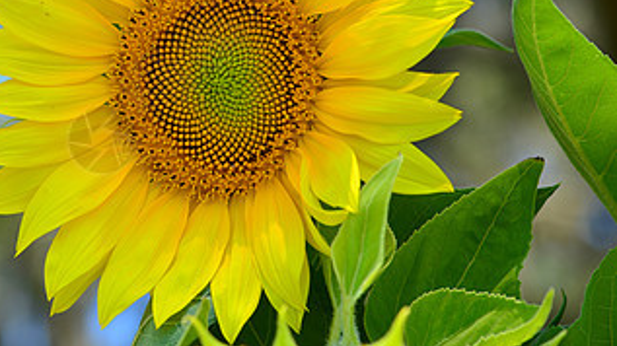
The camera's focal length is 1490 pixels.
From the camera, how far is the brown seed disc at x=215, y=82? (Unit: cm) 44.8 centimeters
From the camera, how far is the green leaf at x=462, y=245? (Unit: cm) 38.0 centimeters
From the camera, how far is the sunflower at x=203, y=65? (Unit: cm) 45.0 centimeters
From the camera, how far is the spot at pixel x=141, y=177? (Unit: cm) 43.9 centimeters
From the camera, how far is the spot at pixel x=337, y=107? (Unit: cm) 42.2 centimeters
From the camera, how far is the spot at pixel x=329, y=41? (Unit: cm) 42.8 centimeters
